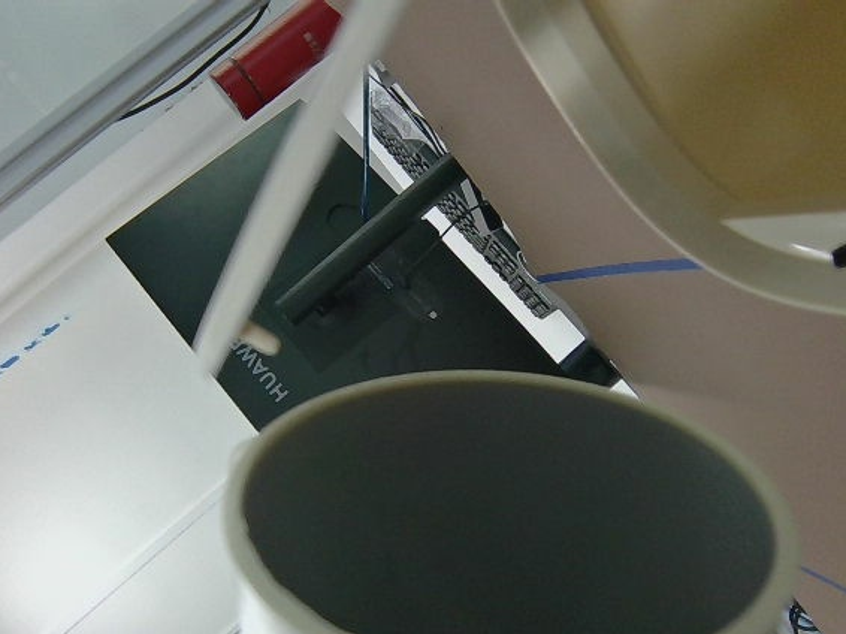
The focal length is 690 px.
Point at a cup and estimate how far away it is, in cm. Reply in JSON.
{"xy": [476, 545], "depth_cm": 14.9}
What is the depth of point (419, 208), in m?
0.759
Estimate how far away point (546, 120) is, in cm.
49.0
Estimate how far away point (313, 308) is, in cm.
76.0
